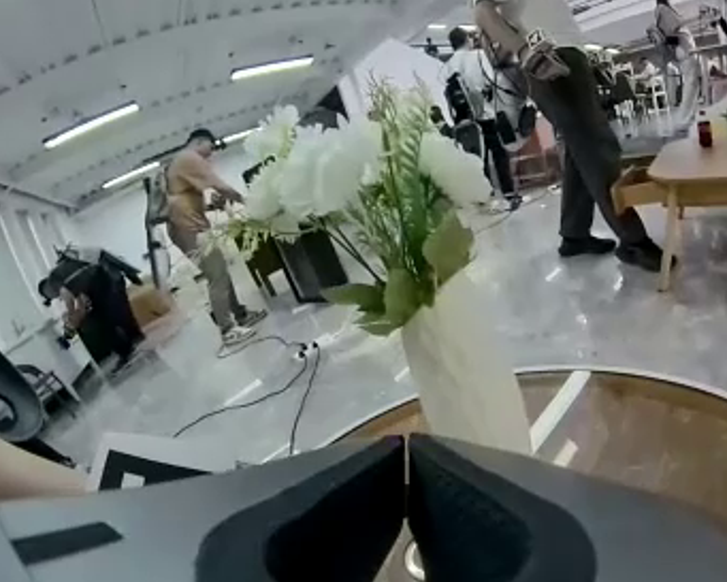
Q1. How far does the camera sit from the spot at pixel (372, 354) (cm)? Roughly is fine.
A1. 148 cm

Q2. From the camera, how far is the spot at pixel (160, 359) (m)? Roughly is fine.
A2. 2.78 m

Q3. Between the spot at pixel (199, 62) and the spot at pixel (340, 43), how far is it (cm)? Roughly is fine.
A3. 208 cm

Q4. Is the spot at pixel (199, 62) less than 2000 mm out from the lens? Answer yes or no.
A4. No

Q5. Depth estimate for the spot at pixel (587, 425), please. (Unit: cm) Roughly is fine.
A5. 29 cm

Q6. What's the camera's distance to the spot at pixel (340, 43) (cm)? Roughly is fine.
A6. 415 cm

